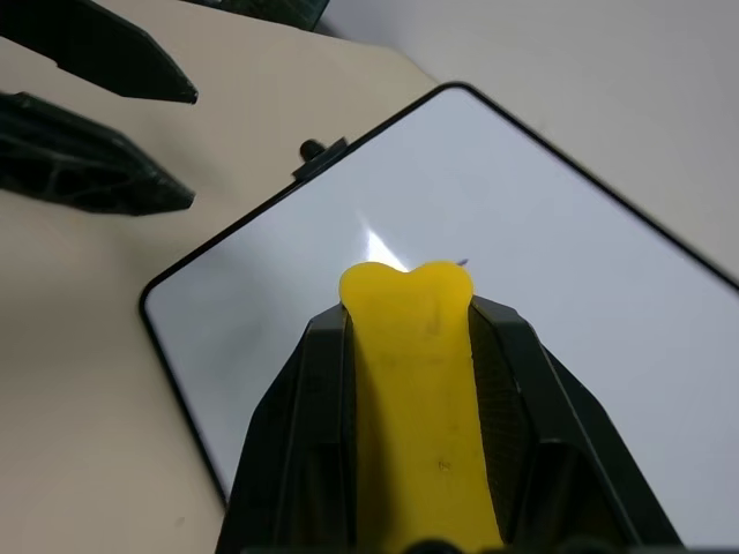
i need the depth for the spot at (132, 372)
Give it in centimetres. Roughly 19.9 centimetres.
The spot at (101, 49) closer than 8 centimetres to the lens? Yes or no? no
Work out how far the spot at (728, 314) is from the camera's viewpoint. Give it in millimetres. I'd say 164 millimetres.
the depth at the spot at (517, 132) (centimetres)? Somewhere near 21.4 centimetres.
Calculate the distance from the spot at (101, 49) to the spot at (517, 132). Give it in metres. Approximately 0.178 metres.
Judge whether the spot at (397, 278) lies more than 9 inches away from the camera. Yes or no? no
